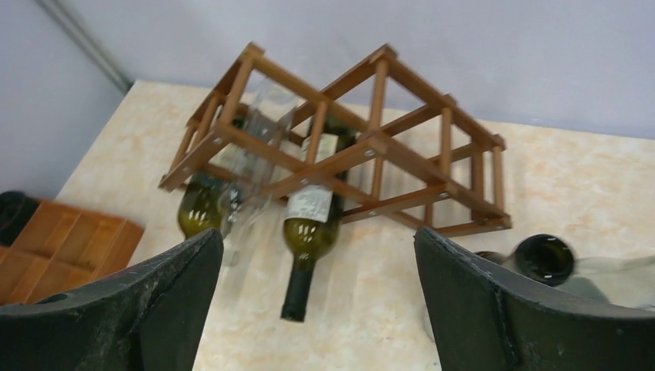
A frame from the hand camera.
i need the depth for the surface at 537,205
That's 49 cm.
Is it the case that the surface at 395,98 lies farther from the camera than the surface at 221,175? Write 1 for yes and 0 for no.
1
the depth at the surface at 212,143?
Depth: 34 cm.
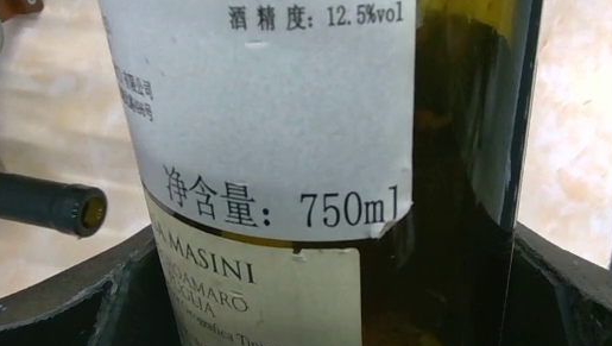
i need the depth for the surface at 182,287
That's 9 cm.
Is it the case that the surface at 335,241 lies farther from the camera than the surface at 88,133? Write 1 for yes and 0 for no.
0
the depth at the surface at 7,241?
Depth: 41 cm.
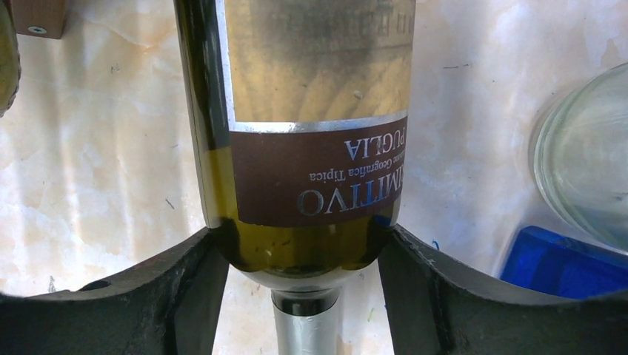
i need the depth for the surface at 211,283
That's 11 cm.
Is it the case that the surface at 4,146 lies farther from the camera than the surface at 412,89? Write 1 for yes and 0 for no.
1
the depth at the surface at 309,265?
Depth: 10 cm.
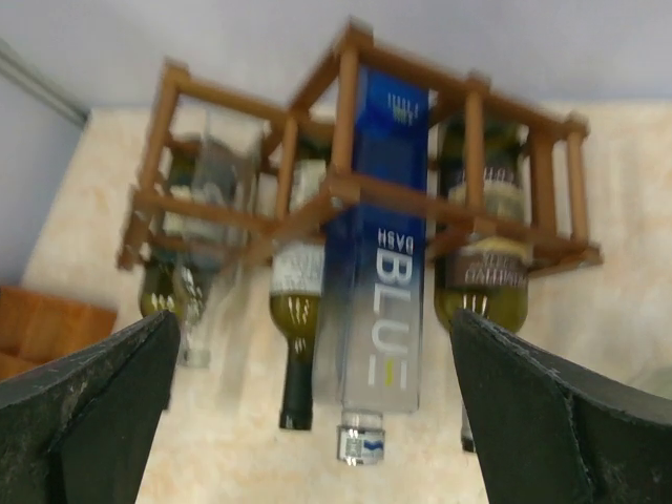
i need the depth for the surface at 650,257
That's 41 cm.
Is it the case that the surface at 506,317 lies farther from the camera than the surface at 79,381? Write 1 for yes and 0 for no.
1
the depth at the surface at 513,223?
Depth: 32 cm.
